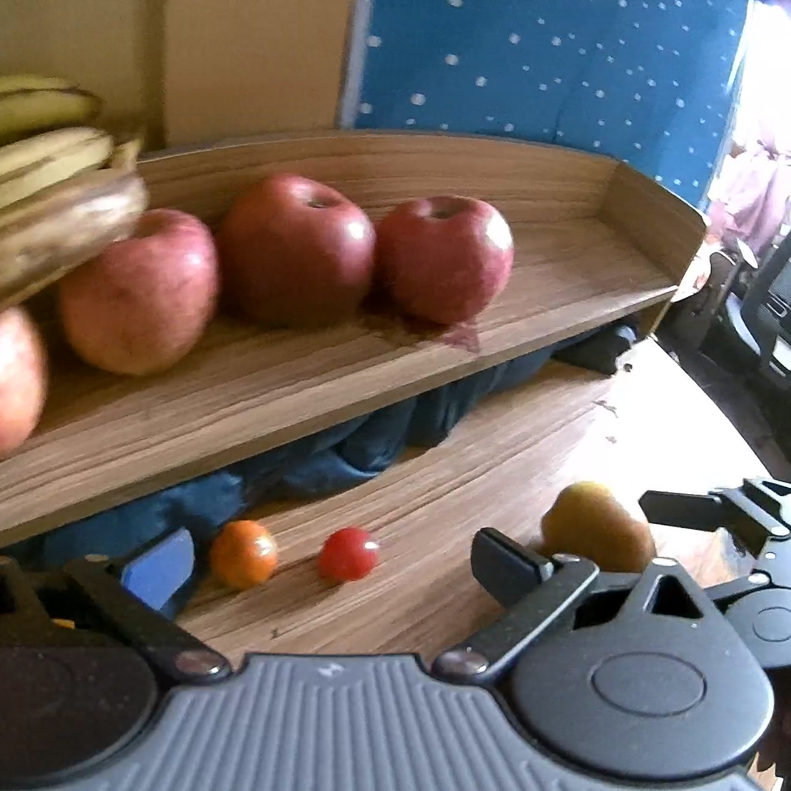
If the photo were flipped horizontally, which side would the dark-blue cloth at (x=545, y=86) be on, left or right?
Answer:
Left.
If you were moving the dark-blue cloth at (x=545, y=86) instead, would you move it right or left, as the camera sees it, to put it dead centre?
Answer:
Left.
